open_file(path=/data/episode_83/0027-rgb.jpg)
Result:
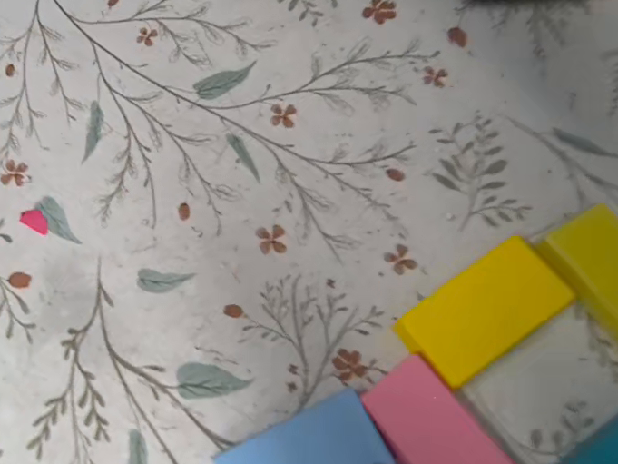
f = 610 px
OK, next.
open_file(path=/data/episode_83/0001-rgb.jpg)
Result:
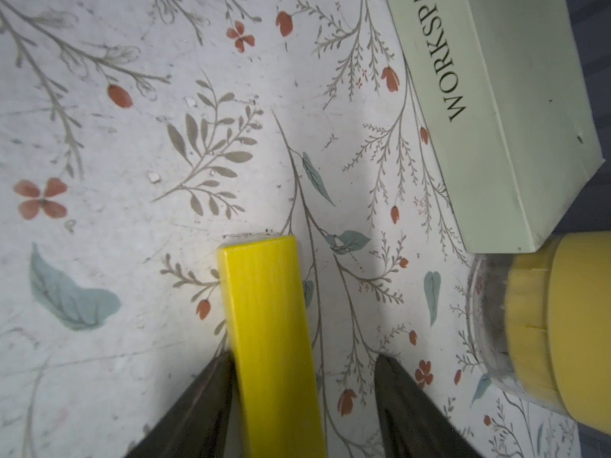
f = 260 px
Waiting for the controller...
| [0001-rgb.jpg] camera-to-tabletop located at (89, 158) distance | 8 cm. |
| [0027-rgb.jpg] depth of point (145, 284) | 28 cm. |
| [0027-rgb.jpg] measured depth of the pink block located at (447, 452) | 26 cm. |
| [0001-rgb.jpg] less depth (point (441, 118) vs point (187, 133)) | Point (187, 133). |
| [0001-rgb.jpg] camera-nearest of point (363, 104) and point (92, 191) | Point (92, 191). |
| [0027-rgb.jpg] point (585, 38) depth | 35 cm. |
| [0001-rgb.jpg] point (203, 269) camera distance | 10 cm. |
